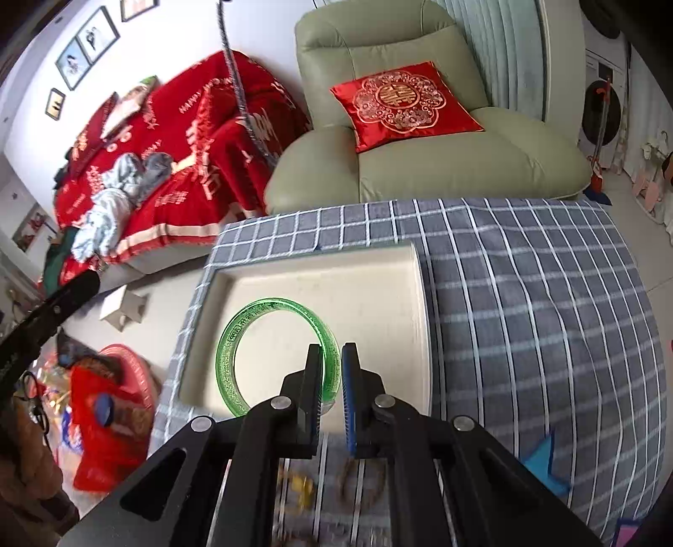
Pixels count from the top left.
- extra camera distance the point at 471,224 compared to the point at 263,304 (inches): 6.8
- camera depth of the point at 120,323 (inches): 50.8
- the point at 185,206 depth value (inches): 34.7
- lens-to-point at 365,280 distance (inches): 12.6
